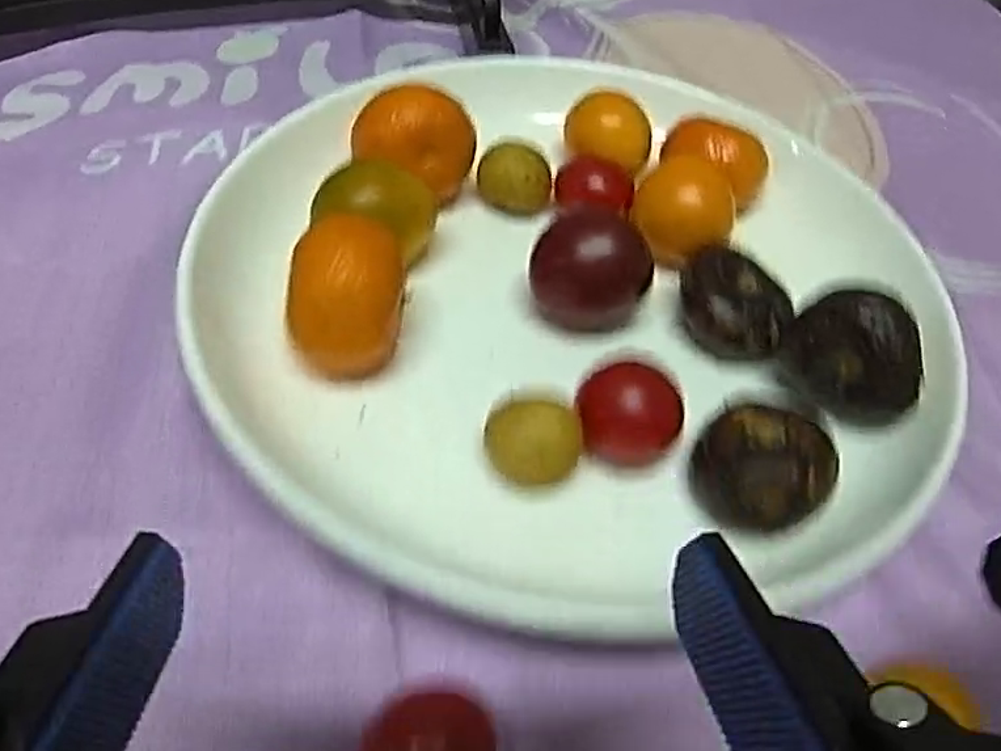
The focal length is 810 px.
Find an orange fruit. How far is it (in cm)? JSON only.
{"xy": [347, 258], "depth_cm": 22.3}
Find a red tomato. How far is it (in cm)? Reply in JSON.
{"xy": [632, 412], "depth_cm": 20.9}
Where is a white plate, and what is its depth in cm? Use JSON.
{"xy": [376, 465], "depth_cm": 22.2}
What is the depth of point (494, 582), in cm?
19.4
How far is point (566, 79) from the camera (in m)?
0.333
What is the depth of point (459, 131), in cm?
28.5
